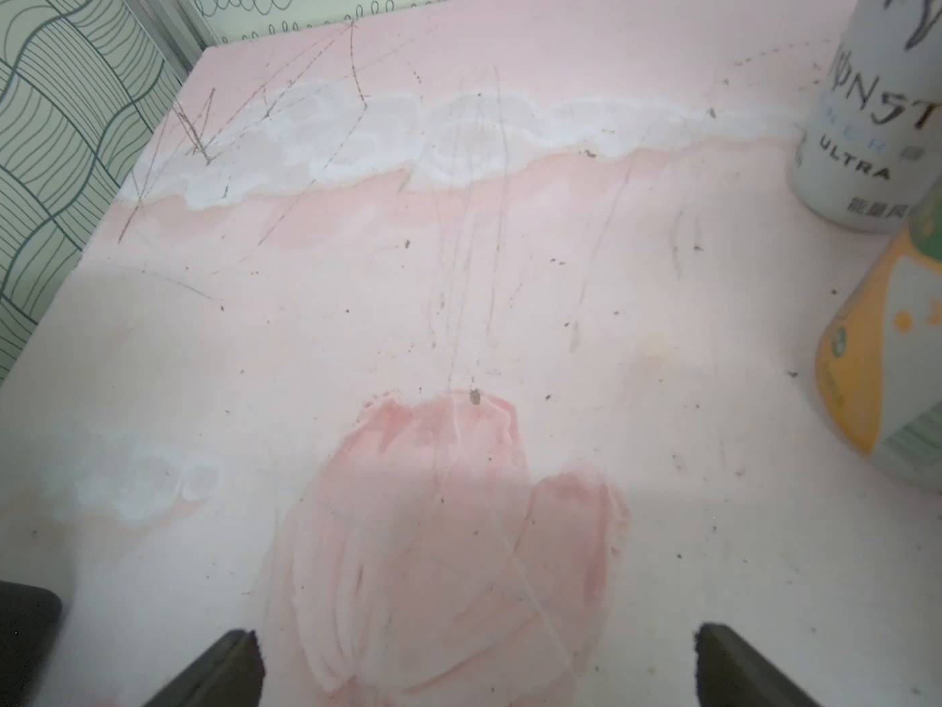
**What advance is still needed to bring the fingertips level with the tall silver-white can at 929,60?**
8.4 centimetres.

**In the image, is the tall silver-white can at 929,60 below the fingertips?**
No.

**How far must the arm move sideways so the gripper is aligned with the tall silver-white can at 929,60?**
12.1 centimetres to the right.

